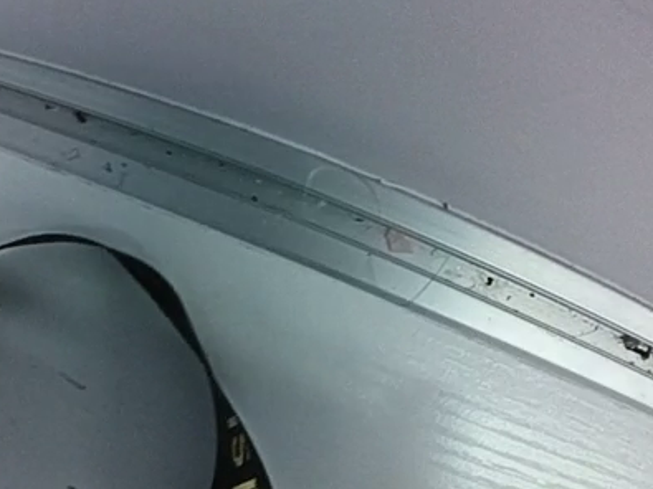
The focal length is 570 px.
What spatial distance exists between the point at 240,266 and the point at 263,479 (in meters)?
0.054

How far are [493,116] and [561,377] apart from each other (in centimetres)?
7.2

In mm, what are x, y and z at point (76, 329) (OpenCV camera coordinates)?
(-66, 22, 140)

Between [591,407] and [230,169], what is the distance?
117 millimetres

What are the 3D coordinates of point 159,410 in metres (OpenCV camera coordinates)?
(-0.043, 0.043, 0.138)

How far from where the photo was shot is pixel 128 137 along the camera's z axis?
15.5cm

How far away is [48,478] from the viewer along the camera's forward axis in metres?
0.136

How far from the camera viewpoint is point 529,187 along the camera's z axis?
125 millimetres

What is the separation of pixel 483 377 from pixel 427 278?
3.2 cm

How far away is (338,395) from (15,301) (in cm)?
9.2

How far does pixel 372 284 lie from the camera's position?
6.07 inches

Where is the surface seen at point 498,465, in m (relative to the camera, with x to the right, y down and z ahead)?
(0.046, 0.056, 0.136)

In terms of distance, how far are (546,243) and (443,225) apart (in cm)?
2.9

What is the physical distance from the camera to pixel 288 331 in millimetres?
139

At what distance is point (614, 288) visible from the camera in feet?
0.503

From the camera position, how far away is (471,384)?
0.452 ft

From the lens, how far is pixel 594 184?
11.3 cm

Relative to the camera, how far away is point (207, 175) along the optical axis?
15.4cm
